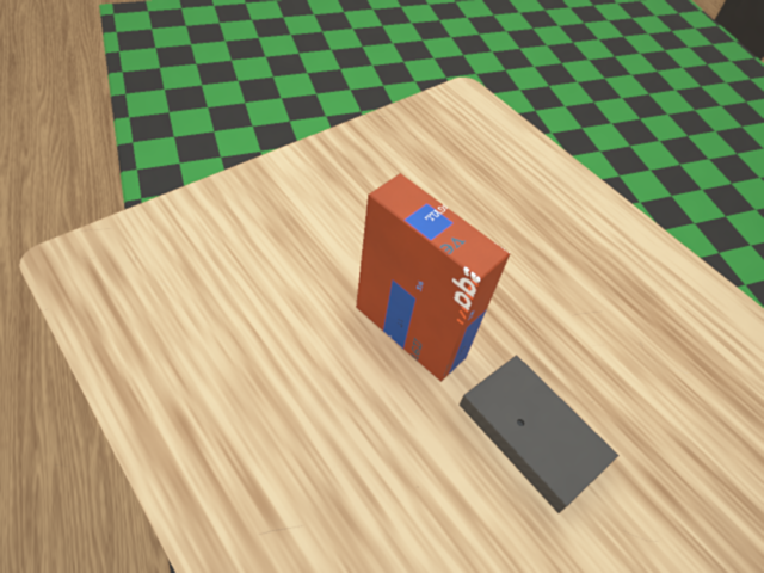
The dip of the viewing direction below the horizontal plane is 53°.
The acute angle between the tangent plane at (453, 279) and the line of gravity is 0°.
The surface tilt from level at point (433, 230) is 0°.
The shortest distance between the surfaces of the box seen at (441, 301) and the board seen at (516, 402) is 1.8 cm.
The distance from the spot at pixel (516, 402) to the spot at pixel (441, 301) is 8.3 cm.
